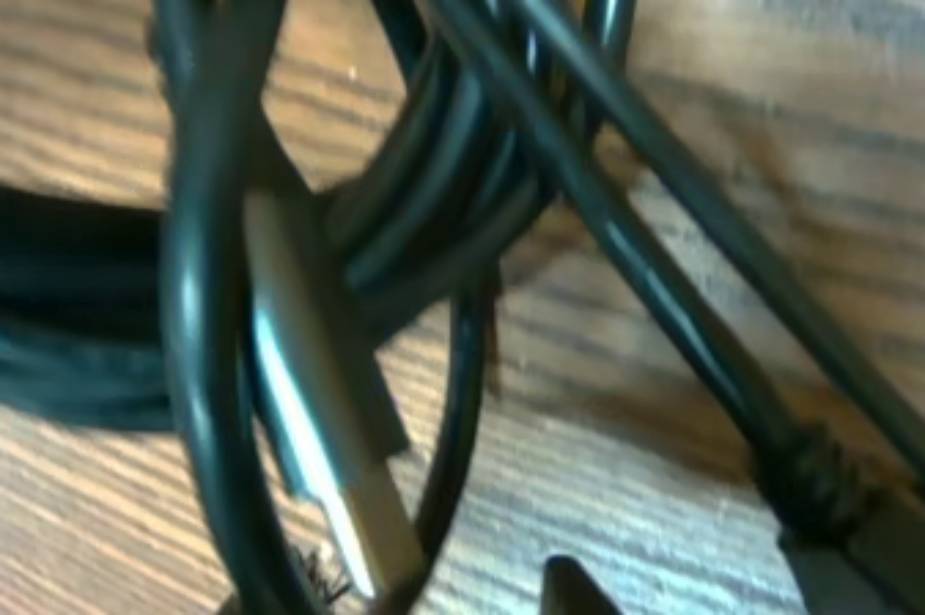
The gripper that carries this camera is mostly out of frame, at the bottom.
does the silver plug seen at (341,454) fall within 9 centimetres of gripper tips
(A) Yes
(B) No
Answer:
A
